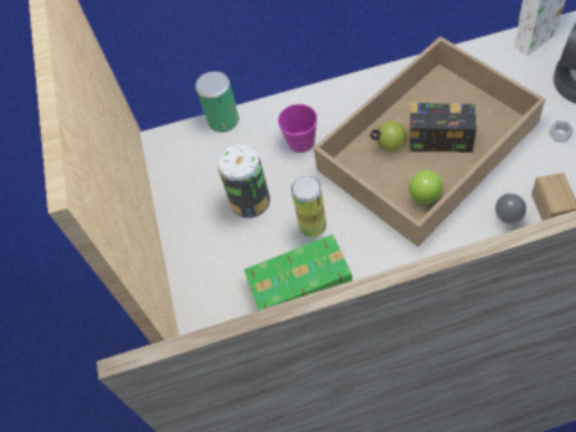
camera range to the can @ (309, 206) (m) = 1.2
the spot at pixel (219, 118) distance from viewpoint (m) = 1.4
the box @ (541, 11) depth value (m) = 1.4
